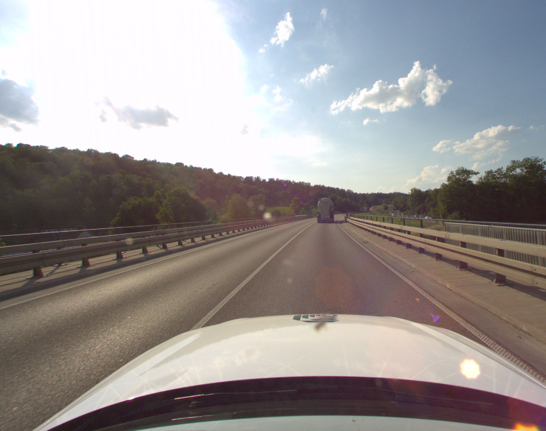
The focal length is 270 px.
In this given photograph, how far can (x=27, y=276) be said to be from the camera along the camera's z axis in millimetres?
7020

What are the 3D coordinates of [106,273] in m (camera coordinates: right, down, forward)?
(-3.98, 1.39, 7.32)

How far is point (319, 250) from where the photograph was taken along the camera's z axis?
9835mm

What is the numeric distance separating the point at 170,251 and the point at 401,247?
863cm

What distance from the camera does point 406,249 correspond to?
8.65 metres

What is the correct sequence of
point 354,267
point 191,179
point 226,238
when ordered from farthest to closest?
1. point 191,179
2. point 226,238
3. point 354,267

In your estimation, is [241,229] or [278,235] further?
[241,229]

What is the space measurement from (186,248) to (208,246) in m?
0.84

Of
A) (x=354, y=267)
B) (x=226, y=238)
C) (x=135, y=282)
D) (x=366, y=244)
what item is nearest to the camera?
(x=135, y=282)

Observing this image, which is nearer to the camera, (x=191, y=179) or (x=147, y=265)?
(x=147, y=265)

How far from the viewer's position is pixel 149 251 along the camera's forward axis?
10.8m

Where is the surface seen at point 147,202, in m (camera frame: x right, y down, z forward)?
(-31.01, -3.36, 74.31)

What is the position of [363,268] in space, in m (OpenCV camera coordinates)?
(2.29, 1.31, 6.59)

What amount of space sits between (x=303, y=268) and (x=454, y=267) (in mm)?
3516

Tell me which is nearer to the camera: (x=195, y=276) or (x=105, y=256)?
(x=195, y=276)

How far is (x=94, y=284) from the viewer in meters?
6.15

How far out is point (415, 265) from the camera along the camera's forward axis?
6.52 m

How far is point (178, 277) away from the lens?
256 inches

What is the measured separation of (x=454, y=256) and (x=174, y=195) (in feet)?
175

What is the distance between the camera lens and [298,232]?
18819 millimetres

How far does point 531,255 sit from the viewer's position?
11.4ft

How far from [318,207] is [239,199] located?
3684 centimetres

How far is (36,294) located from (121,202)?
254ft
